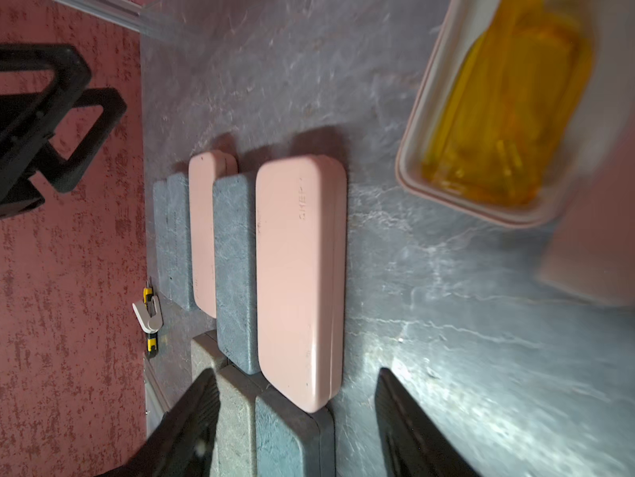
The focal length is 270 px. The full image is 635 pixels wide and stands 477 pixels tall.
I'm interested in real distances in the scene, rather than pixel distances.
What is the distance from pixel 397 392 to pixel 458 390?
0.090 metres

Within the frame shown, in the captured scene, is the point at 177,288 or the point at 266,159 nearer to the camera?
the point at 266,159

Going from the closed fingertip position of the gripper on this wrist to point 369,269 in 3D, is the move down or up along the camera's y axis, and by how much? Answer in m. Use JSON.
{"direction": "up", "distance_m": 0.031}

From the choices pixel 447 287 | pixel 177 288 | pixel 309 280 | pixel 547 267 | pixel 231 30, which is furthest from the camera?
pixel 177 288

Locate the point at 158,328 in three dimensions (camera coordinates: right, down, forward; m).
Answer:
(-0.322, 0.168, 0.515)

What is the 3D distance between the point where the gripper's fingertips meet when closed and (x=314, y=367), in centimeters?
8.8

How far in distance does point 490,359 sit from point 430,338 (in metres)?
0.027

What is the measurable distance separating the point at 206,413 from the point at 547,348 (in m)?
0.136

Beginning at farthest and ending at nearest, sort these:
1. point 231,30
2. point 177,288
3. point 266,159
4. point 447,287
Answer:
point 177,288 → point 231,30 → point 266,159 → point 447,287

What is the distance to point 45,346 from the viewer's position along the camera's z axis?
515 millimetres

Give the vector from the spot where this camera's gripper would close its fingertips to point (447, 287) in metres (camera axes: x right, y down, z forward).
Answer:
(0.075, -0.025, 0.051)

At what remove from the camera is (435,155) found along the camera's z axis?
5.41 inches

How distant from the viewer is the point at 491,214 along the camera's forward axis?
0.122 m

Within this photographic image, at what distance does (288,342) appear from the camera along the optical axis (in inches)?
7.59

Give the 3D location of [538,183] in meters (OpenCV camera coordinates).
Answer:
(0.088, -0.021, 0.114)

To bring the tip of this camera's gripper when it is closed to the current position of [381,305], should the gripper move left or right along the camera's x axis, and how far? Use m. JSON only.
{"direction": "right", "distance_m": 0.048}

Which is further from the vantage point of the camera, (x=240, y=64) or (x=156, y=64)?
(x=156, y=64)

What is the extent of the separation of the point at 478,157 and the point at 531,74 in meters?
0.033

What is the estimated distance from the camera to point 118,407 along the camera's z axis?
25.10 inches

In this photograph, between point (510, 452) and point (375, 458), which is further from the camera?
point (375, 458)

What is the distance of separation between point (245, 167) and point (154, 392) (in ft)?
2.027

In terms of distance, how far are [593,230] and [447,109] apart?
0.073 m

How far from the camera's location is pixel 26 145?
12.1 cm

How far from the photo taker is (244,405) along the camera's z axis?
24.1cm

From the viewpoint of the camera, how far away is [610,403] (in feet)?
0.363

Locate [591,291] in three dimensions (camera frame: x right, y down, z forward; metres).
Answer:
(0.103, 0.019, 0.111)

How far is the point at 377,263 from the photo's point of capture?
17.3 centimetres
